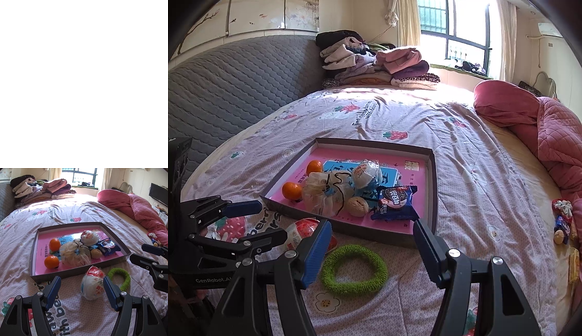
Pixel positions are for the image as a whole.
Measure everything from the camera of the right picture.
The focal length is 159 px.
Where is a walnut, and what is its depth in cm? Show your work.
Pixel: (358, 206)
Endpoints: (348, 204), (368, 210)
Span in pixels = sqrt((368 - 348)^2 + (210 - 204)^2) = 21 px
Real span: about 3.1 cm
Depth = focal length * real span / span in pixels = 159 * 3.1 / 21 = 23.5 cm
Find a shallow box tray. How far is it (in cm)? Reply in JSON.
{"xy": [432, 186], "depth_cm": 27.4}
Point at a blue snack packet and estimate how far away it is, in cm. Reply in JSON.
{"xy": [396, 203], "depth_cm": 22.5}
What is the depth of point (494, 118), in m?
0.56
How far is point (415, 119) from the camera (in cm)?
53.0
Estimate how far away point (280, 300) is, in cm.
4.2
